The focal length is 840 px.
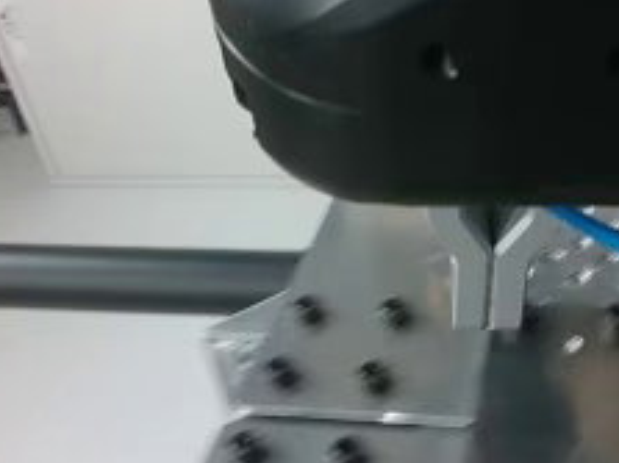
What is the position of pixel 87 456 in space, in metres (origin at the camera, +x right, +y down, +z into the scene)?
(-0.305, 0.313, 1.217)

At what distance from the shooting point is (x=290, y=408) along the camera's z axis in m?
0.252

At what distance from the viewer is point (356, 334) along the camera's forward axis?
0.899 feet

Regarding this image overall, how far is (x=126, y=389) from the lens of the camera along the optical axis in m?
1.312

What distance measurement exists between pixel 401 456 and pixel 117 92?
1529 millimetres

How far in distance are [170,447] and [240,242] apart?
46.1 centimetres

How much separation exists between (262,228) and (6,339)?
46.1cm

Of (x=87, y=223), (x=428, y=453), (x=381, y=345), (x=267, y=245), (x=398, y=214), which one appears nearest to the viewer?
(x=428, y=453)

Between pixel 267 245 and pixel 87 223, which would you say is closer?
pixel 267 245

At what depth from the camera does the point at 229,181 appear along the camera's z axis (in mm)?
1722

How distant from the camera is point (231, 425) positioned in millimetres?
250

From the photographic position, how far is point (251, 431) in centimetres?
24.5

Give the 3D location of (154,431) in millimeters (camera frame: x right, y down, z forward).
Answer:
(-218, 284, 1230)

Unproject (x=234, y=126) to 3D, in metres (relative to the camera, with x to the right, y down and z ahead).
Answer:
(-0.139, -0.198, 1.637)

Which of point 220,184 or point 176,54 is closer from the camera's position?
point 176,54

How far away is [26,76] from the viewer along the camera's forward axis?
5.632ft

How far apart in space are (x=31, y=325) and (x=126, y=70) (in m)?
0.495

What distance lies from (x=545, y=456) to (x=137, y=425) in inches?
43.19

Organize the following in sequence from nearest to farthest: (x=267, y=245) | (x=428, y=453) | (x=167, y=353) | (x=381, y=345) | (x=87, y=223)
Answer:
(x=428, y=453) < (x=381, y=345) < (x=167, y=353) < (x=267, y=245) < (x=87, y=223)

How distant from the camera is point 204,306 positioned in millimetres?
372

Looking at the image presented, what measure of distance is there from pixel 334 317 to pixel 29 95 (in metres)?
1.583

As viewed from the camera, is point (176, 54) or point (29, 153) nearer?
point (176, 54)

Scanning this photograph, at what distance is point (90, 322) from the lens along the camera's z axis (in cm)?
146.6
